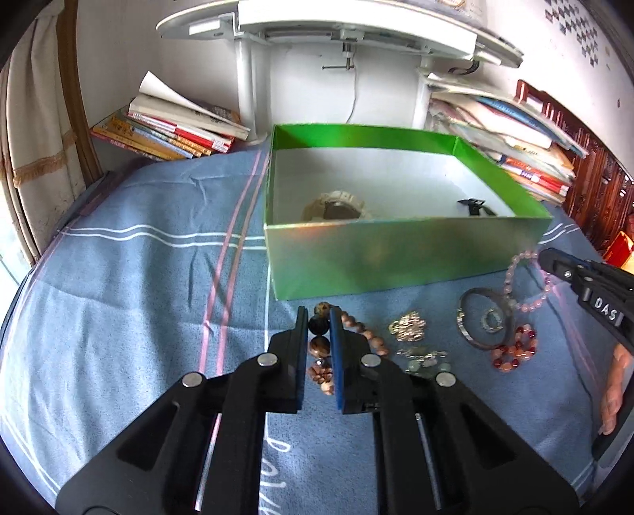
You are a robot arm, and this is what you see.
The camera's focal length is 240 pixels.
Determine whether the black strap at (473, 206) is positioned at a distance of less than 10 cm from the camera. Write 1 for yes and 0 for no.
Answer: 0
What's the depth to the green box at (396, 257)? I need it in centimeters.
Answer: 16.0
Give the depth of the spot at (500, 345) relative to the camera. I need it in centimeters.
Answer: 14.7
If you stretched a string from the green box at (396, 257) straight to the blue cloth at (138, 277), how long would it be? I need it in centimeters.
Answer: 22.5
